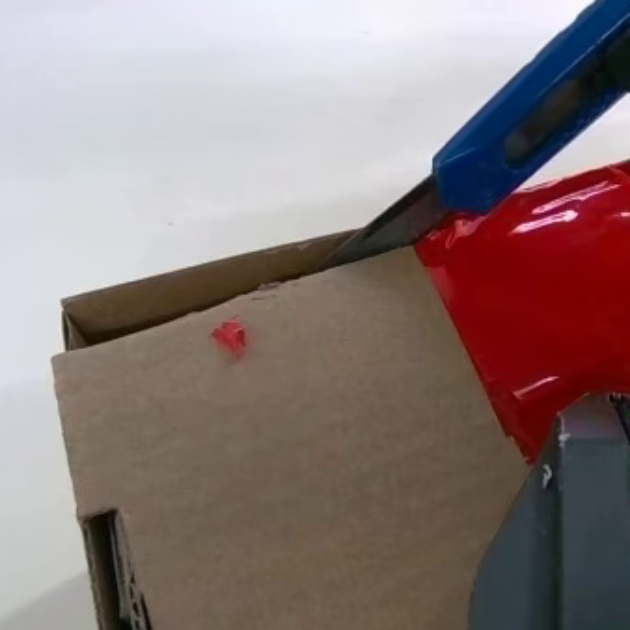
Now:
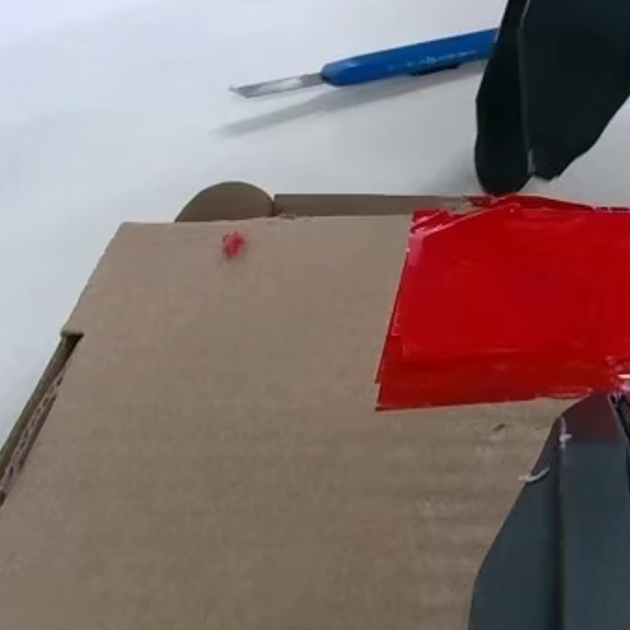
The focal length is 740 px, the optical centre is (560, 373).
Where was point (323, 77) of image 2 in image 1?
hidden
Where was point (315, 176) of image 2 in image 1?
hidden
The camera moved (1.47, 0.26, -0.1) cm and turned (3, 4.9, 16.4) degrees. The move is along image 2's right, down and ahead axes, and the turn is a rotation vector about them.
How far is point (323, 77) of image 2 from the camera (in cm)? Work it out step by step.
Same point in image 1: hidden, so can't triangulate
Depth by eye ≈ 26.1 cm
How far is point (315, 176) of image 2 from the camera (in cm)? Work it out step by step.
Same point in image 1: hidden, so can't triangulate
Depth by eye ≈ 23.3 cm
